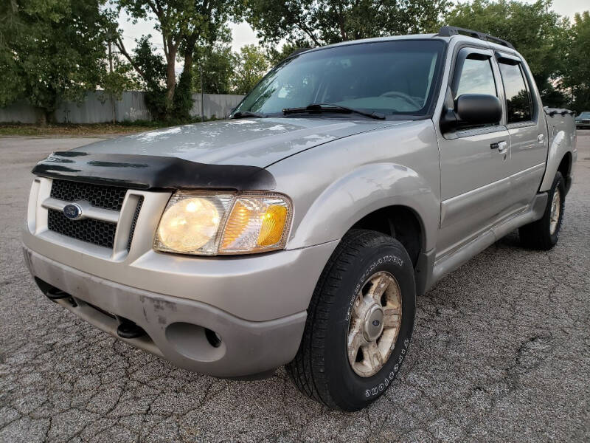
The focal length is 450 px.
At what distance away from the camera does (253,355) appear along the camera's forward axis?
62.4 inches

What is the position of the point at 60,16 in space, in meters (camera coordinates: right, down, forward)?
(-11.58, -10.09, 22.23)

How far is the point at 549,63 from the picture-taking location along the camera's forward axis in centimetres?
4503

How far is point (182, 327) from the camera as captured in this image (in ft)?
5.34

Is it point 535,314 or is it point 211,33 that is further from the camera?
point 211,33

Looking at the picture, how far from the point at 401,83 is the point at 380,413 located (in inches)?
71.3

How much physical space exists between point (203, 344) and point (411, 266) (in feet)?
3.43

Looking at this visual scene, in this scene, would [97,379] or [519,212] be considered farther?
[519,212]

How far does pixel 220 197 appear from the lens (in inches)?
62.6

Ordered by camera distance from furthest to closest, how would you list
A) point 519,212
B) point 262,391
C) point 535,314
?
point 519,212
point 535,314
point 262,391

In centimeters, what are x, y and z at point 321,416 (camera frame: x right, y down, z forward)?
(12, 86, 200)

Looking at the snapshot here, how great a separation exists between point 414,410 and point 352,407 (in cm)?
32

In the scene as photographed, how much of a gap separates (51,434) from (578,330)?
114 inches

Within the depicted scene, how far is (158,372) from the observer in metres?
2.33

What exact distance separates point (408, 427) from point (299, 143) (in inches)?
50.6

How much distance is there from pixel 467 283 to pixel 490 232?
60cm

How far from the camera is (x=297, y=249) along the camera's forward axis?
62.7 inches

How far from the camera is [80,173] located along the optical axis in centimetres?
186

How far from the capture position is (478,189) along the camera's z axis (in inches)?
109

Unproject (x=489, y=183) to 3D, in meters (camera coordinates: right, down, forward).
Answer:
(1.25, -0.24, 2.90)

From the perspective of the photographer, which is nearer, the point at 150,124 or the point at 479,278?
the point at 479,278

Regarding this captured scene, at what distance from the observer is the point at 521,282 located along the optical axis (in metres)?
3.58

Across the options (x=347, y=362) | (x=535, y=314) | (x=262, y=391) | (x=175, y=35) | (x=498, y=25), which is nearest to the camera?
(x=347, y=362)
